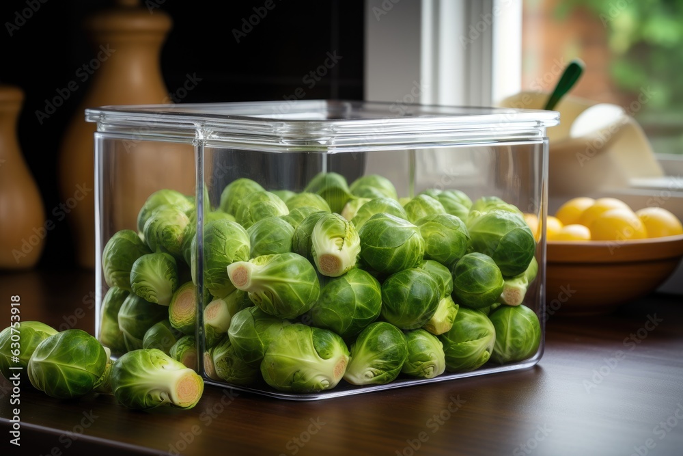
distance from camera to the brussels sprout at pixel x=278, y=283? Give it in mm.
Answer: 622 mm.
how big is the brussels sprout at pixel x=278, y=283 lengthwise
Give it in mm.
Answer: 46 mm.
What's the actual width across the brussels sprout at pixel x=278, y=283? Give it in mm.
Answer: 30 mm.
